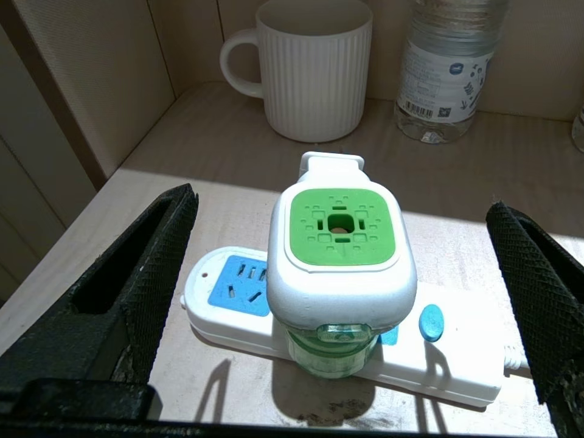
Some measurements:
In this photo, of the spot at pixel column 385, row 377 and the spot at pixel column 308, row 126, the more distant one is the spot at pixel column 308, row 126.
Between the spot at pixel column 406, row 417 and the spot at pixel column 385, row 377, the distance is 20 mm.
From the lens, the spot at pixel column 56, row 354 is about 64 mm away.
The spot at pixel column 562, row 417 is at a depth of 79 mm.
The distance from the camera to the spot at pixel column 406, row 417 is 178 mm.
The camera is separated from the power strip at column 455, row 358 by 170 mm.
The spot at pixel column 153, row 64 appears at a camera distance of 344 mm.
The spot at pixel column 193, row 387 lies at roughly 194 mm from the camera.
